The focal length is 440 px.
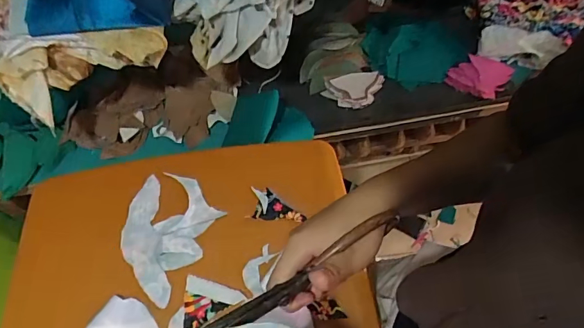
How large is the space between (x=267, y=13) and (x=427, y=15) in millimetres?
452

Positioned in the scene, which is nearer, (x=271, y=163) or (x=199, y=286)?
(x=199, y=286)

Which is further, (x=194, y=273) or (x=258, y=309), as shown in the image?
(x=194, y=273)

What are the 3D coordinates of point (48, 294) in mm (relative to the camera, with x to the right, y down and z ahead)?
(-340, 182, 616)

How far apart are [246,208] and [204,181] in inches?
3.09

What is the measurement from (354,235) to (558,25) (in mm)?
696

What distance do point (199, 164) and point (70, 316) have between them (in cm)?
27.6

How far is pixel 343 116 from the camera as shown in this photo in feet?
2.63

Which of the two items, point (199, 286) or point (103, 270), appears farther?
point (103, 270)

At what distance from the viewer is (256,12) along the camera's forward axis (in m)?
0.58

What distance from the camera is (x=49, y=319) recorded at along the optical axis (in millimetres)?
607

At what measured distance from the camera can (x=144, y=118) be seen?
83.6cm

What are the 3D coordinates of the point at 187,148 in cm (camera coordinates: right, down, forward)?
(-19.1, -2.9, 80.7)

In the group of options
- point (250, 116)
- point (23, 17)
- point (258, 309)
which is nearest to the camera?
point (258, 309)

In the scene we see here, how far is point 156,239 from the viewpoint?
0.61 m

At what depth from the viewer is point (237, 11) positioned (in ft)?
1.91

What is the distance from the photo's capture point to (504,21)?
774 mm

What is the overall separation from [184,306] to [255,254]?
0.371 ft

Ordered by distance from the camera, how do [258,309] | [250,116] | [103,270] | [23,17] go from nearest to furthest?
1. [258,309]
2. [23,17]
3. [103,270]
4. [250,116]

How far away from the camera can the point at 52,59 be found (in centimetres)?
60.5

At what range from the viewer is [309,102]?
82.6 centimetres

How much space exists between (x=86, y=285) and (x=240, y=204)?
25.0 cm

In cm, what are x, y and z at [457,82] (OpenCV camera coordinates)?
(30.6, -15.1, 81.5)
